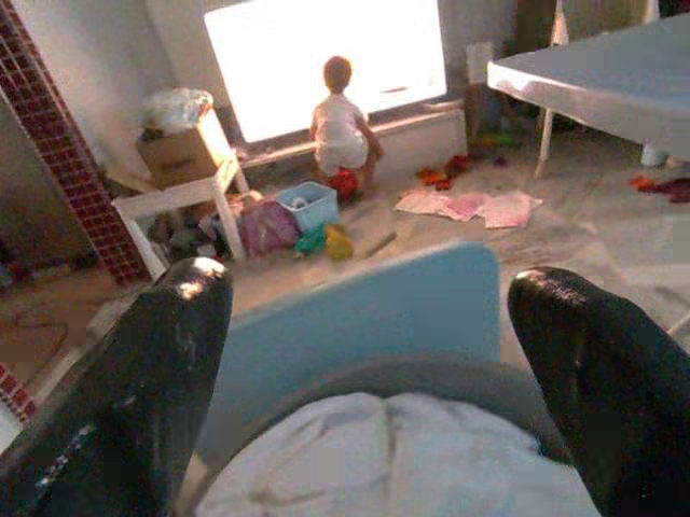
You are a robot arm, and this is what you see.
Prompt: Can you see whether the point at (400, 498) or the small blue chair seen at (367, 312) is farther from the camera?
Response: The small blue chair seen at (367, 312).

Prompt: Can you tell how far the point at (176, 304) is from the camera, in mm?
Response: 74 mm.

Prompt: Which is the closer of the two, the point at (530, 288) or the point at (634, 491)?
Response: The point at (634, 491).

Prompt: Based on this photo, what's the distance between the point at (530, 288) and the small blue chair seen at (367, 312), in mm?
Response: 346 mm.

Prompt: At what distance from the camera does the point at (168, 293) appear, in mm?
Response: 77 mm.

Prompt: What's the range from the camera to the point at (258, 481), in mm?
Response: 313 mm.

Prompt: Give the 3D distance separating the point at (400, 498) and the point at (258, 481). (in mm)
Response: 103 mm.

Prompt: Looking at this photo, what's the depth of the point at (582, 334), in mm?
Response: 75 mm.

